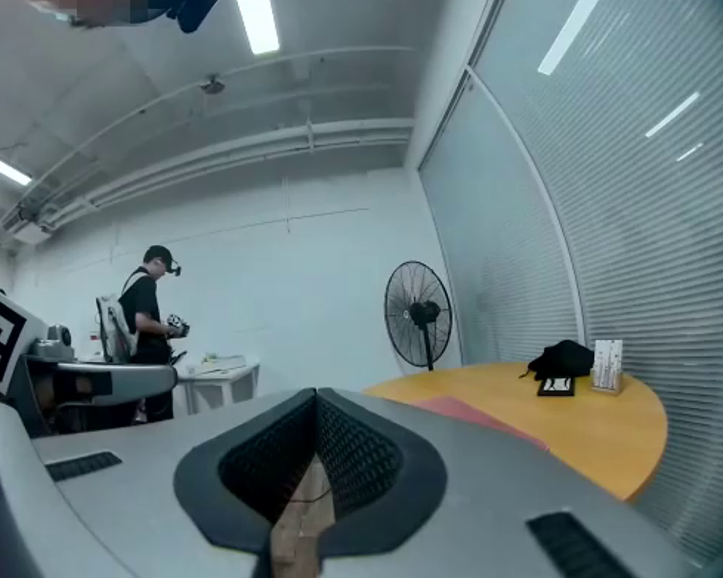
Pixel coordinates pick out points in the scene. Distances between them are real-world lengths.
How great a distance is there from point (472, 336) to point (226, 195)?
2.68 meters

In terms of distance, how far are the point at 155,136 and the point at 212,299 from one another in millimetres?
2179

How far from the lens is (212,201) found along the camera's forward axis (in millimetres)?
2010

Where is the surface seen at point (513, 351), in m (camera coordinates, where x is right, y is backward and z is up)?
(0.884, -1.185, -0.355)

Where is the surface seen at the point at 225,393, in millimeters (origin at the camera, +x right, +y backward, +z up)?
(-879, -1241, -714)

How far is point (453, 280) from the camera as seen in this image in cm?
177.9

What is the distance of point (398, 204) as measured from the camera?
2178 millimetres

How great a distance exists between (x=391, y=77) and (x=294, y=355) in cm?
297.2

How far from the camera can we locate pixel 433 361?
1.59 metres

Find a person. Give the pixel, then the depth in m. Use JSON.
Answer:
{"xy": [148, 324], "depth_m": 0.928}

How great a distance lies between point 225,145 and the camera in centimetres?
154.2

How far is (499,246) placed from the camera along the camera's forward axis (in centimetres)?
122.7

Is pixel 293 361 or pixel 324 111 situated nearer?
pixel 293 361

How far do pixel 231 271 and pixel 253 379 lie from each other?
1.04 meters

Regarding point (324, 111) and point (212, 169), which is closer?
point (212, 169)

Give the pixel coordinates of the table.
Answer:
[592, 427]

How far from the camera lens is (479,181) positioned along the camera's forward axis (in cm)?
125.9

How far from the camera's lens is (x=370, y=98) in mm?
2084
